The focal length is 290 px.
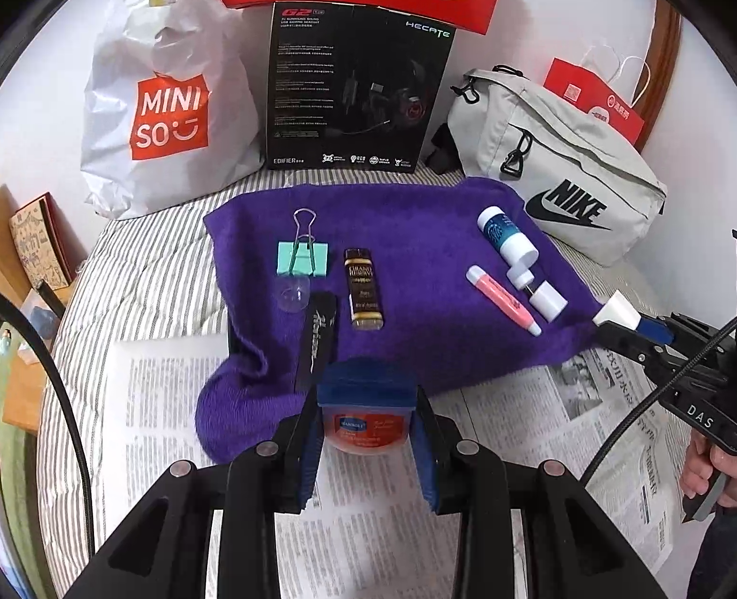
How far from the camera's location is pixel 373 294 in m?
0.227

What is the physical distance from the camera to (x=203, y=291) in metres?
0.222

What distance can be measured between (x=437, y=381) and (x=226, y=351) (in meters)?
0.153

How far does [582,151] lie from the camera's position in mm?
287

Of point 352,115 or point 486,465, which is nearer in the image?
point 486,465

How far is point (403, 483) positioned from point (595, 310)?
0.816 ft

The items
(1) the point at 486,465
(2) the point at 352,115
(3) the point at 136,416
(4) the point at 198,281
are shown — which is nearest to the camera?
(1) the point at 486,465

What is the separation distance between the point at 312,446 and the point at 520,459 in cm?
16.9

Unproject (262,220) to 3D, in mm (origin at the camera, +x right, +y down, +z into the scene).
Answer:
(-98, -75, 254)

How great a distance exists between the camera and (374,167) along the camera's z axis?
38.6cm

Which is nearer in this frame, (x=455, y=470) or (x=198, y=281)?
(x=455, y=470)

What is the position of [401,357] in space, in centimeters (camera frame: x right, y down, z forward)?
(2.4, 4.1, 20.6)

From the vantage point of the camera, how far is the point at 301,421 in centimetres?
8.9

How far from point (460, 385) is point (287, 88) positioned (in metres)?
0.354

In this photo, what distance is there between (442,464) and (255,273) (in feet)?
0.654

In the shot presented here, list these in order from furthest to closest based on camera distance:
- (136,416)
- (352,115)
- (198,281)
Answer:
(352,115) > (198,281) > (136,416)

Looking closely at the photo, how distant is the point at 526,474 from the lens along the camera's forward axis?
0.213ft

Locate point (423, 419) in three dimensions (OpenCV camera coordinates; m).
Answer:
(0.019, 0.040, 0.091)

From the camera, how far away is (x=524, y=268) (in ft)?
0.859

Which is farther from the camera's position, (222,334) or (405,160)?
(405,160)

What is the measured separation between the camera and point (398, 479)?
156mm

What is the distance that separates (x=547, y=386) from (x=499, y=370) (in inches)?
2.37

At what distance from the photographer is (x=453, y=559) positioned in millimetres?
120
